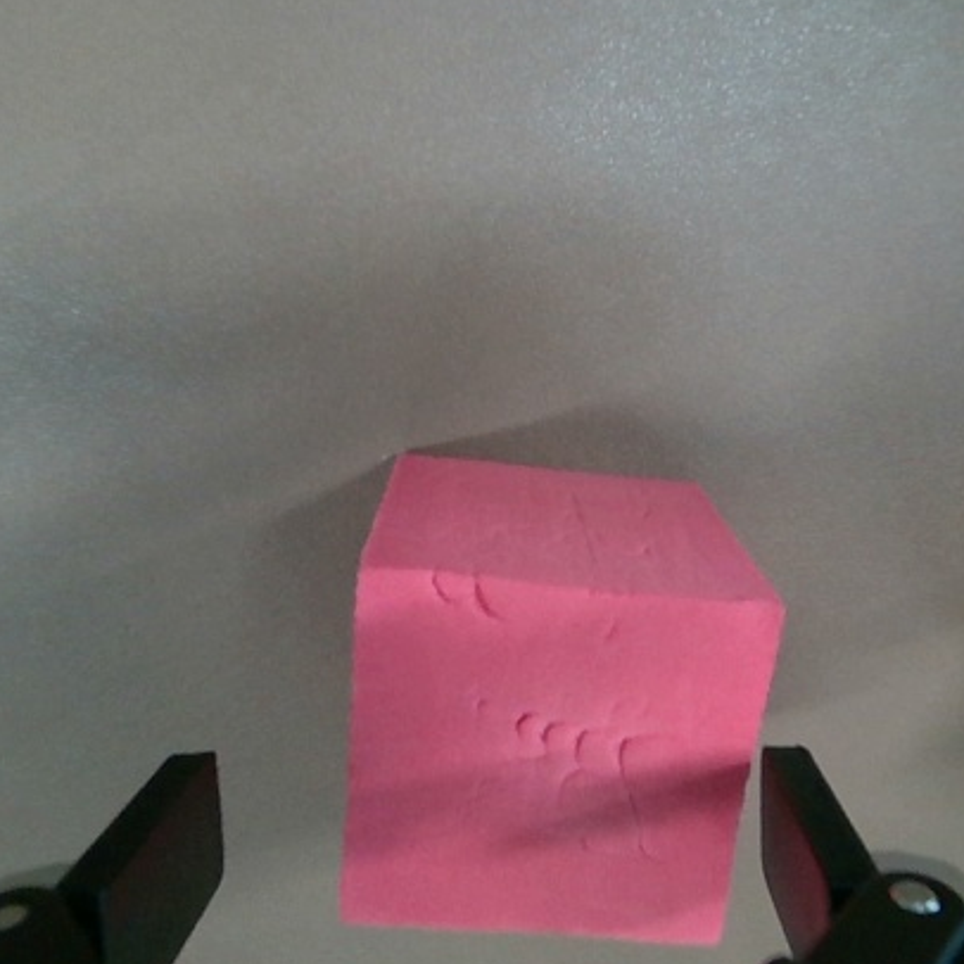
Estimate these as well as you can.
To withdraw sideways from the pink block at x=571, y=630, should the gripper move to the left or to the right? left
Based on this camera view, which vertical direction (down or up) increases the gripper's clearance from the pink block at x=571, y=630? down
